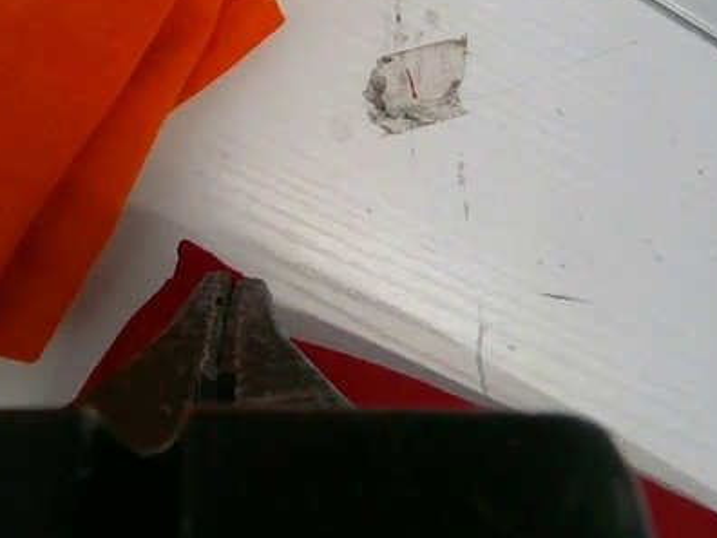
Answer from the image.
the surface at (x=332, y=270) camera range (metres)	0.186
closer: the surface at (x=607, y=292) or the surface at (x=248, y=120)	surface at (x=248, y=120)
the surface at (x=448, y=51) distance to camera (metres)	0.188
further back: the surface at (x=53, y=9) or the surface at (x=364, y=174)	surface at (x=364, y=174)
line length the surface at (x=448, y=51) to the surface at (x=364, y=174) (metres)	0.039
